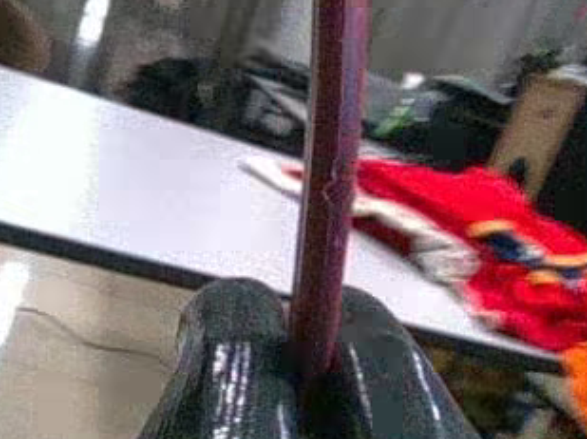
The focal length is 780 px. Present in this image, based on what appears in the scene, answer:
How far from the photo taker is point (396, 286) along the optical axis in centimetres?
94.4

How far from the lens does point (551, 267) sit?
1.129 meters

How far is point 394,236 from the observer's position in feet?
3.578

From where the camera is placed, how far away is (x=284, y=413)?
6.8 centimetres

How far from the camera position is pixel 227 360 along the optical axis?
0.073 m

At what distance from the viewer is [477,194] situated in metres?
1.240

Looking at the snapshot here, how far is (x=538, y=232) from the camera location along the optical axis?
1190 millimetres

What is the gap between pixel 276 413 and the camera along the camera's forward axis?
68 millimetres

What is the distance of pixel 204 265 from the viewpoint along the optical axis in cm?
73.2
